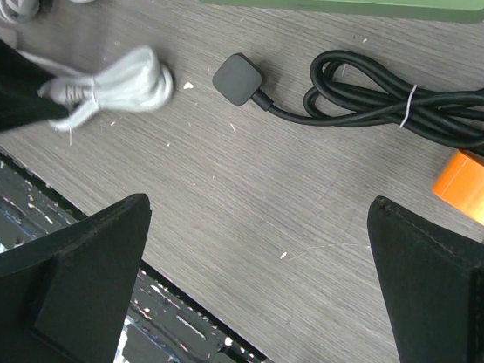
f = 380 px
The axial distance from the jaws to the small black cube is 16.5 cm.
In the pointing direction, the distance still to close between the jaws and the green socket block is 15.3 cm.
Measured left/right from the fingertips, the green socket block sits 13.2 cm to the right.
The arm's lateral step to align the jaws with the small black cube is 1.6 cm to the left.
